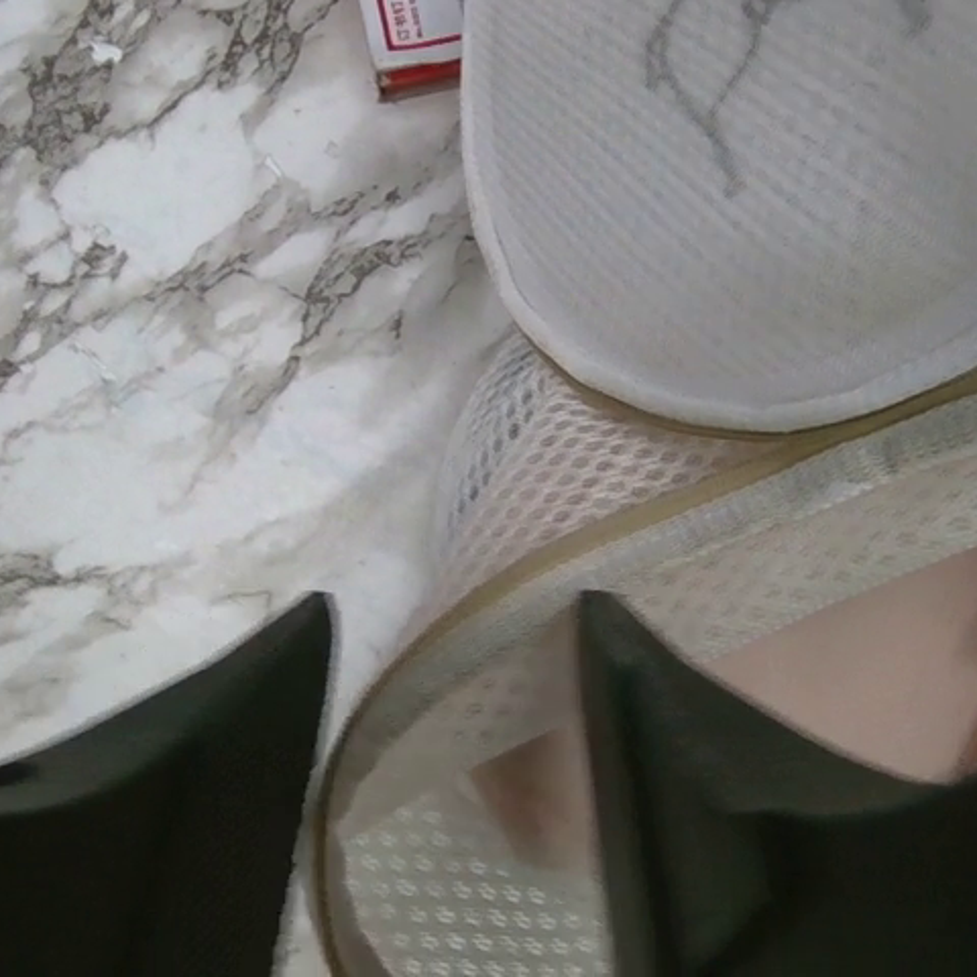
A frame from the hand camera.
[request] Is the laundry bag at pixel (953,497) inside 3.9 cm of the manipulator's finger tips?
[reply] Nope
